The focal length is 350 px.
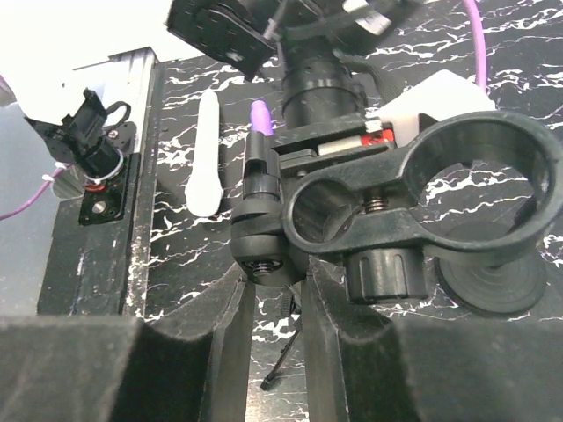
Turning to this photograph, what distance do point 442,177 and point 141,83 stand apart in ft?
1.872

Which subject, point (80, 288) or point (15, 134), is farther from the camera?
point (15, 134)

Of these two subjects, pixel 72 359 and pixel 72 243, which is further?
pixel 72 243

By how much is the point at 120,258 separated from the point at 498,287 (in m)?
0.465

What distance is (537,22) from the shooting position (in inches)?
22.01

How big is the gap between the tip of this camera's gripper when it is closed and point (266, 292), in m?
0.272

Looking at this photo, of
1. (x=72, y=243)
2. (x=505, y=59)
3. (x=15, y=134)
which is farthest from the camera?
(x=15, y=134)

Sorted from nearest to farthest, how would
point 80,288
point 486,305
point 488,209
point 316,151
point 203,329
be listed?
1. point 203,329
2. point 316,151
3. point 486,305
4. point 488,209
5. point 80,288

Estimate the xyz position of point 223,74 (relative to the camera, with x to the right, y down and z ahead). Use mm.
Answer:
(-107, -258, 632)

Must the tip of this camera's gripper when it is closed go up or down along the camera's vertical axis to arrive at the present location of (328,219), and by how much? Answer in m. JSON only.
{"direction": "up", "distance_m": 0.018}

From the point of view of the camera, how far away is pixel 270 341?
38.2cm

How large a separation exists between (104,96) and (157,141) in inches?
7.89

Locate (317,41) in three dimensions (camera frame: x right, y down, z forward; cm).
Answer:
(2.5, -12.4, 24.7)

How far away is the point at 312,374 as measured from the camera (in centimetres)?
10.1

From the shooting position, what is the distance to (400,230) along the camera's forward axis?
0.073 metres

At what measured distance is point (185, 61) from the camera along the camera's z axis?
0.672 metres

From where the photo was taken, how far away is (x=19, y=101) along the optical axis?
40.6cm

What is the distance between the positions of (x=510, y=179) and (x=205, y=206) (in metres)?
0.390

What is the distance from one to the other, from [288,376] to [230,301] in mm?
308

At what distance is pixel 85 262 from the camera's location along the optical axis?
47.9cm

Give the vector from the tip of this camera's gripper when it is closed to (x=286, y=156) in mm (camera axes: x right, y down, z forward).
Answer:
(4, -59, 83)

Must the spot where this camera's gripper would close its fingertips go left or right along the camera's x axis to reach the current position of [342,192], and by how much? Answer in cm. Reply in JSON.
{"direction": "right", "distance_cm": 1.7}

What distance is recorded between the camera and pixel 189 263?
44.9 cm

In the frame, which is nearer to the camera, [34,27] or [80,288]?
[34,27]

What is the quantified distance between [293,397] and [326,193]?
32.2cm

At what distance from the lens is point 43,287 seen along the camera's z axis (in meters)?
0.469

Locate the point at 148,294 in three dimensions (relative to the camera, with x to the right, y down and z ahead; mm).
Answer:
(-170, 102, 436)
